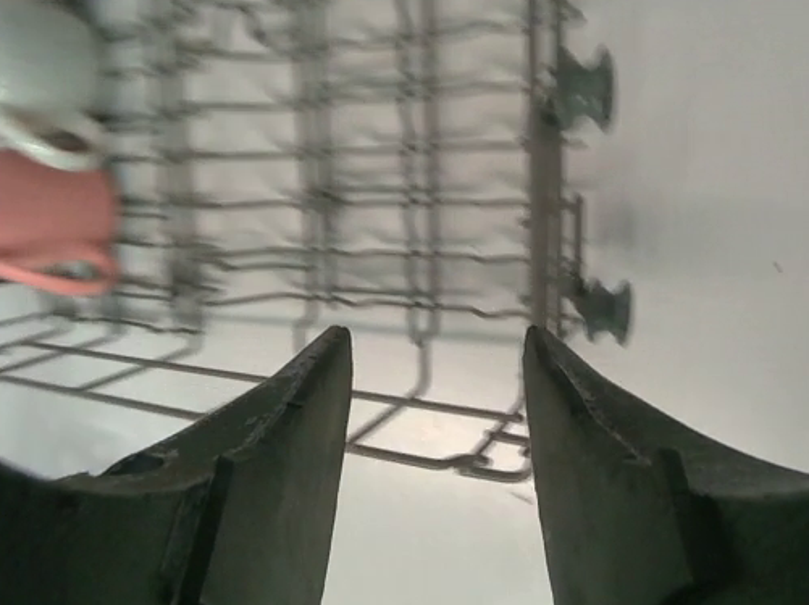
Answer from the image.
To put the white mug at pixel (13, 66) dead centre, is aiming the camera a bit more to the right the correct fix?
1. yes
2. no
2.
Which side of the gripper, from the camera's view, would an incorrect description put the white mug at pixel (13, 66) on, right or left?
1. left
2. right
2.
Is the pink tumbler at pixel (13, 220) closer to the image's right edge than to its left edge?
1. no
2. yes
1.
